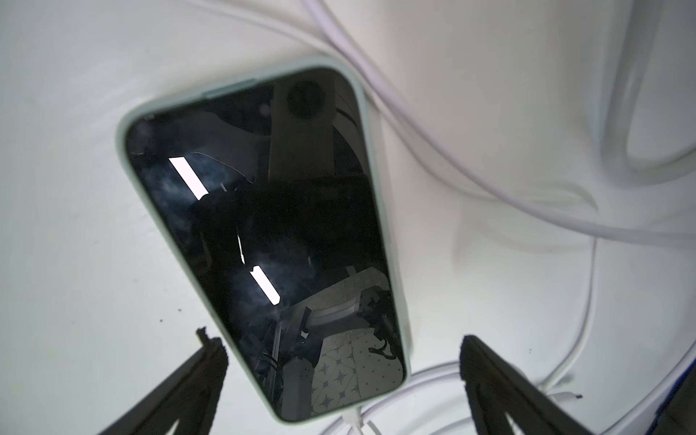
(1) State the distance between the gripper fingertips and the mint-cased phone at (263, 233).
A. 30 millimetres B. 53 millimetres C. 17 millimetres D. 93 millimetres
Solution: B
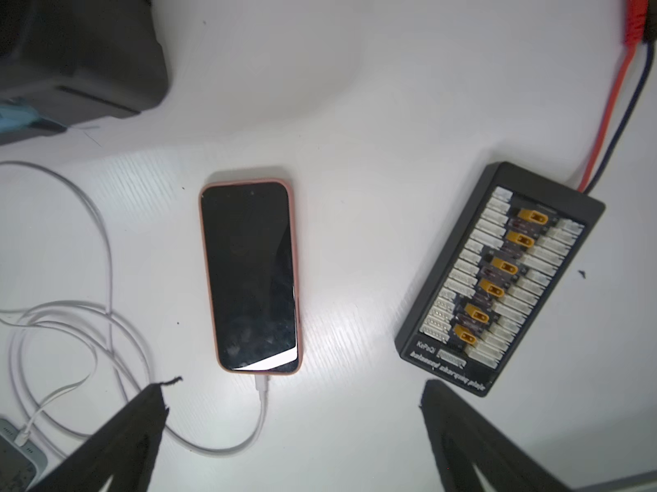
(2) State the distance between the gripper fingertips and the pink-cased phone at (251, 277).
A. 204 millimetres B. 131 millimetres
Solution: B
